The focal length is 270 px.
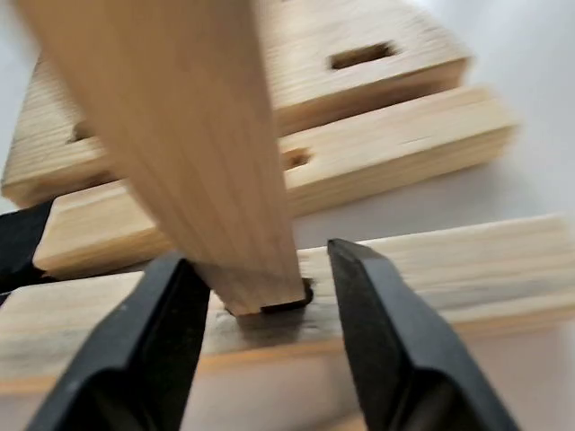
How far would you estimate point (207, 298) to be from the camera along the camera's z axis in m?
0.09

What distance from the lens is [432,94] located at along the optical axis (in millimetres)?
154

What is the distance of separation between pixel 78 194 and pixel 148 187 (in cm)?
10.8

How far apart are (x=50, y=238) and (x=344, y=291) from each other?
13.0cm

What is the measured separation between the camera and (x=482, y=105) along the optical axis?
13.4 centimetres

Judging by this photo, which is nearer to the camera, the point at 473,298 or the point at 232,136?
the point at 232,136

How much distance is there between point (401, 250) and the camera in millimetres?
107

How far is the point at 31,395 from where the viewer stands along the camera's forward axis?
0.11m

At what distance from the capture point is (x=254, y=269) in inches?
3.00

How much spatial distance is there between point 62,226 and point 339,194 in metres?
0.13

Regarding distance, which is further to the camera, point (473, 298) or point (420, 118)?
point (420, 118)

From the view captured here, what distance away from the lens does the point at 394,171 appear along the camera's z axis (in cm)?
13.2

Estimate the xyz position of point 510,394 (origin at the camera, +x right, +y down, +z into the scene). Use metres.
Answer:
(0.084, 0.059, 0.098)

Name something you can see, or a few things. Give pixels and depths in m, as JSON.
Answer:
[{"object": "crossbar", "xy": [181, 135], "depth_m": 0.047}]

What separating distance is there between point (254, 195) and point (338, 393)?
8.5 cm

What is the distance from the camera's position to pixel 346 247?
0.273ft

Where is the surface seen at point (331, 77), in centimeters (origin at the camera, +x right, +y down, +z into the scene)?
(2.8, -8.3, 14.8)

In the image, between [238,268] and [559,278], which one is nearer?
[238,268]
